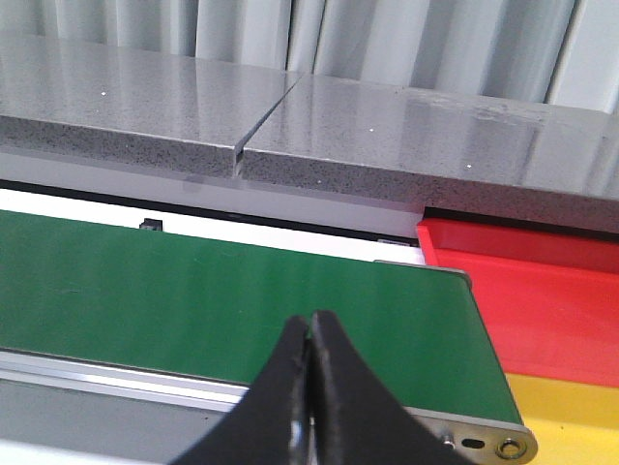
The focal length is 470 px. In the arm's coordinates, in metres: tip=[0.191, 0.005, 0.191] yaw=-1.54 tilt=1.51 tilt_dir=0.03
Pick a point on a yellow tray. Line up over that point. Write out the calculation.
Yellow tray: at (573, 417)
Spot straight below the gripper: below the image
Gap right in the image ≈ 0.202 m
Gap up in the image ≈ 0.166 m
Image right, in the arm's axes = (cos(yaw), sin(yaw)) = (cos(-1.54), sin(-1.54)) = (0.031, -1.000)
Image up, in the arm's axes = (-sin(yaw), cos(yaw)) = (1.000, 0.031)
Move = gap right × image right + gap up × image up = 0.202 × (0.031, -1.000) + 0.166 × (1.000, 0.031) = (0.172, -0.197) m
Goal = tip + move = (0.191, 0.005) + (0.172, -0.197) = (0.363, -0.192) m
Length of the move = √(0.172² + (-0.197)²) = 0.262 m
Lined up to begin with (within 0.02 m)? 0.262 ≥ 0.02, so no
